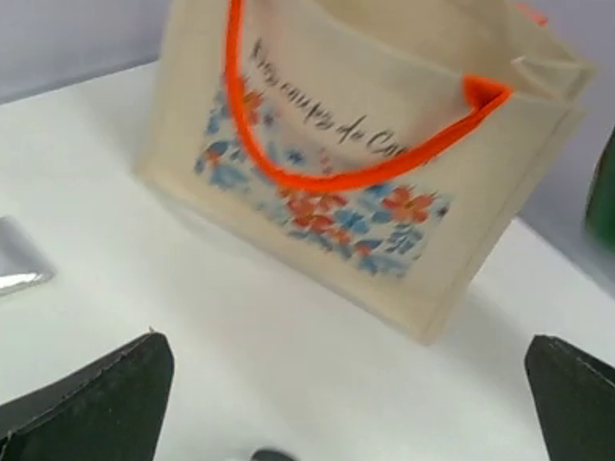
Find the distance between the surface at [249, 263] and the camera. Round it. Approximately 60 centimetres.
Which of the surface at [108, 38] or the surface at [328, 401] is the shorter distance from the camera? The surface at [328, 401].
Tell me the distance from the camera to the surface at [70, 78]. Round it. Approximately 71 centimetres.
